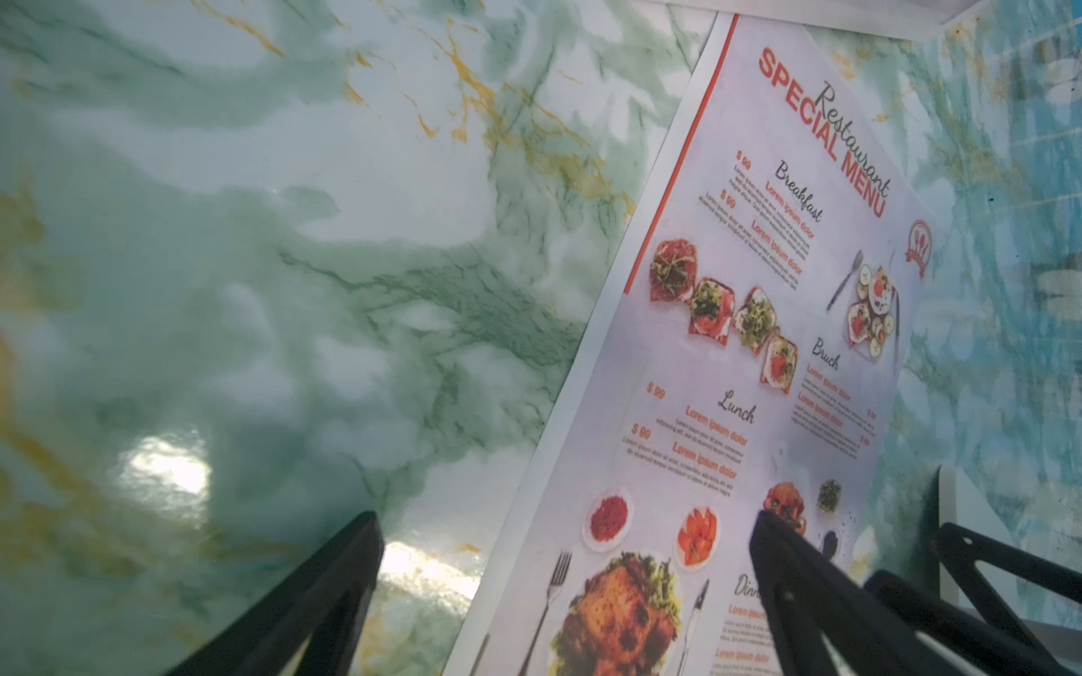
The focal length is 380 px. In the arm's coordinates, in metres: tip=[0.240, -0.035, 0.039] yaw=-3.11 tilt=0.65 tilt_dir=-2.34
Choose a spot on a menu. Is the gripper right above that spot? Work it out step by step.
Menu: pixel (723, 409)
Spot straight below the gripper: (511, 478)
Gap right in the image ≈ 0.097 m
Gap up in the image ≈ 0.010 m
Image right, in the arm's axes = (cos(yaw), sin(yaw)) = (cos(-3.11), sin(-3.11)) = (-1.000, -0.032)
Image up, in the arm's axes = (-sin(yaw), cos(yaw)) = (0.032, -1.000)
Move = gap right × image right + gap up × image up = 0.097 × (-1.000, -0.032) + 0.010 × (0.032, -1.000) = (-0.097, -0.013) m
Target = tip + move = (0.240, -0.035) + (-0.097, -0.013) = (0.143, -0.048) m
Length of the move = √((-0.097)² + (-0.013)²) = 0.098 m
Lined up (within 0.02 m)? 0.098 ≥ 0.02, so no
